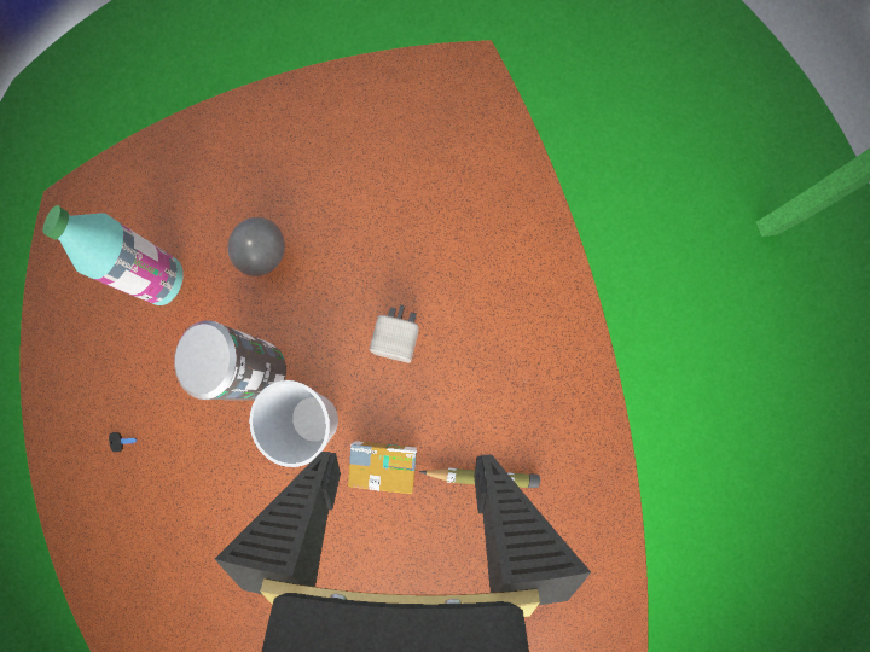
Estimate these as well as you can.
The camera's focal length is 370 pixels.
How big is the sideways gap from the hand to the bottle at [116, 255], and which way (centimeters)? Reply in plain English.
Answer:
That's 31.0 cm left.
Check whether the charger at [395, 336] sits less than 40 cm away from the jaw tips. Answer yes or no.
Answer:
yes
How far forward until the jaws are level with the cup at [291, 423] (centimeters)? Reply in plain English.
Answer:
16.8 cm.
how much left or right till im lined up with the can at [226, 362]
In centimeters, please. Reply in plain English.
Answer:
Roughly 15.1 cm left for the can at [226, 362].
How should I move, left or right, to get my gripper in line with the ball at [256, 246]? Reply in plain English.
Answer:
Left, as far as I can tell.
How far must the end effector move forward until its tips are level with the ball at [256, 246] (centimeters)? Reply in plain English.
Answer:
23.5 cm ahead.
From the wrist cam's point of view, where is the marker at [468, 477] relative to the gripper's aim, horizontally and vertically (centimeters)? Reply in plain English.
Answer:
Approximately 4.7 cm right and 17.1 cm down.
